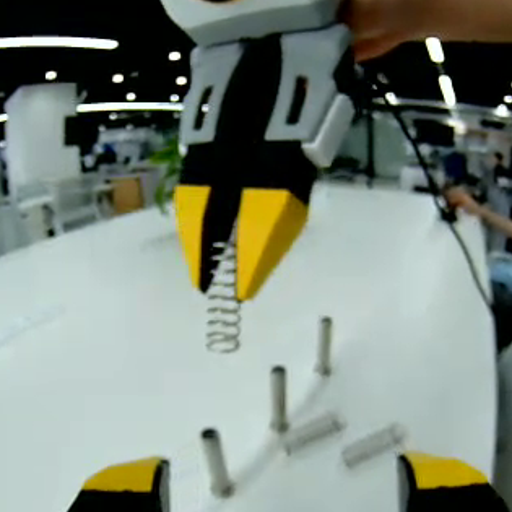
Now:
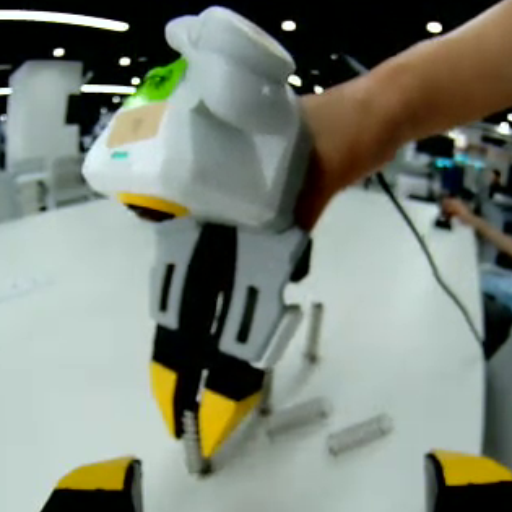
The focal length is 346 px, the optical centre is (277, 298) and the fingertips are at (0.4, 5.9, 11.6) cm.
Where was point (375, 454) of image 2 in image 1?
[389, 464]
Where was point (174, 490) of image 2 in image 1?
[198, 508]
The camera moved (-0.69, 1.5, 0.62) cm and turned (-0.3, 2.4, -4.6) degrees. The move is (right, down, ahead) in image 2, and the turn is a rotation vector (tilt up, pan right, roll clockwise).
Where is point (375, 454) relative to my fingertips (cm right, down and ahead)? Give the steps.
Same point in image 1: (389, 464)
Lens distortion: too large to triangulate
Depth by eye ≈ 22.4 cm
Right of the camera ≈ 7.0 cm
Down from the camera ≈ 11.2 cm
From the fingertips = (right, down, depth) - fingertips = (7.0, 11.2, 22.4) - (0.4, 5.9, 11.6) = (6.6, 5.3, 10.8) cm
Would closing now pinch that exact spot? no
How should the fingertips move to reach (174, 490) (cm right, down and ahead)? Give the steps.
Same point in image 1: (198, 508)
Lens distortion: too large to triangulate
Depth by eye ≈ 18.5 cm
Right of the camera ≈ -6.4 cm
Down from the camera ≈ 11.9 cm
From the fingertips = (right, down, depth) - fingertips = (-6.4, 11.9, 18.5) - (0.4, 5.9, 11.6) = (-6.8, 6.0, 6.9) cm
Would closing now pinch that exact spot? no
